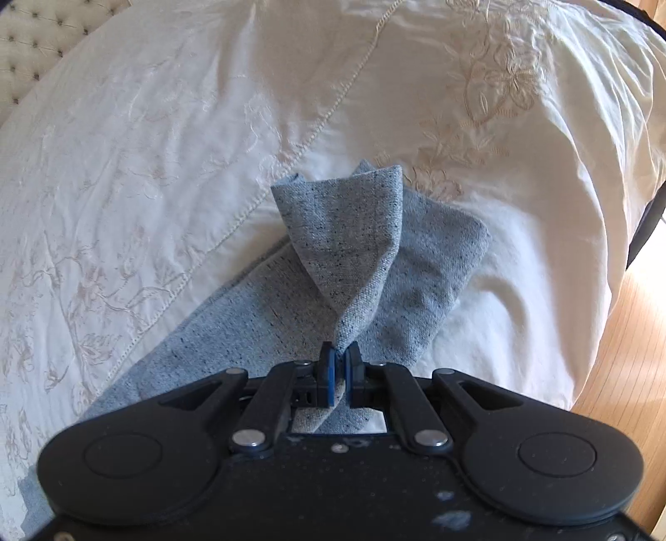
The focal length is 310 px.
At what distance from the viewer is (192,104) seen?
35.5 cm

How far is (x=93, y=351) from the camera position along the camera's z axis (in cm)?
21.7

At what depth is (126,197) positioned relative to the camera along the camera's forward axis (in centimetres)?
30.6

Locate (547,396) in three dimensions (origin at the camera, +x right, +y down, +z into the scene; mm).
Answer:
(154, 94, 178)

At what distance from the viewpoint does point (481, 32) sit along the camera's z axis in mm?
191

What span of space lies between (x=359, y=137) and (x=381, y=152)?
3.1 cm

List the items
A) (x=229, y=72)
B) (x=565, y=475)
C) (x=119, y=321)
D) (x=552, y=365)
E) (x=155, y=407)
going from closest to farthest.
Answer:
(x=565, y=475) → (x=155, y=407) → (x=552, y=365) → (x=119, y=321) → (x=229, y=72)

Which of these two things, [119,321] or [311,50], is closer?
[119,321]

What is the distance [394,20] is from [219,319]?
34.3 centimetres

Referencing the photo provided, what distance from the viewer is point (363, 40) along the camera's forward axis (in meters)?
0.27

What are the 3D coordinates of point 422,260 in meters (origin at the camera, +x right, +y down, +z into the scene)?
(0.054, -0.008, 0.204)

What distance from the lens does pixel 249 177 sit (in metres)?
0.29

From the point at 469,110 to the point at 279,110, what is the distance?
0.698 ft

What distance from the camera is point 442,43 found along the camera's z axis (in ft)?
0.72

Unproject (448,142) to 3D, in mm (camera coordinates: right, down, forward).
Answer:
(91, -114, 239)

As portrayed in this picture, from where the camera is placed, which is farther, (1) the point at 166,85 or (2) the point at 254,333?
(1) the point at 166,85

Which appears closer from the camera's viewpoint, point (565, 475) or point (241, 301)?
point (565, 475)

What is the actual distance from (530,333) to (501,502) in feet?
0.63

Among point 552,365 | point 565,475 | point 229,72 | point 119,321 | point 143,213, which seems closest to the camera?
point 565,475

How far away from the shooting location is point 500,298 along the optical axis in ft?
0.66

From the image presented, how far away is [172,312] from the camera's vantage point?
242 millimetres

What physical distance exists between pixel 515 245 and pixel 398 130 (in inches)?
5.82

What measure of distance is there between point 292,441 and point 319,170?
0.840 ft
